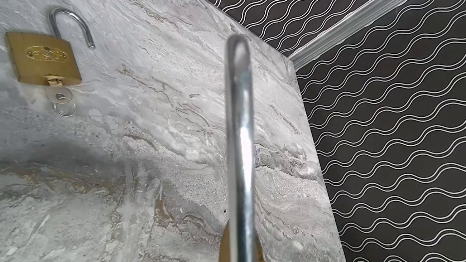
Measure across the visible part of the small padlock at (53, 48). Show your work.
Physical span ≈ 8.4 cm
Endpoints: (13, 60), (92, 38)
Span in pixels = √((92 - 13)² + (60 - 38)²) = 82 px
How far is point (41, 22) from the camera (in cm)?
23.9
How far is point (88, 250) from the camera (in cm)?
21.4
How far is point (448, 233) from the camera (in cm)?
50.8
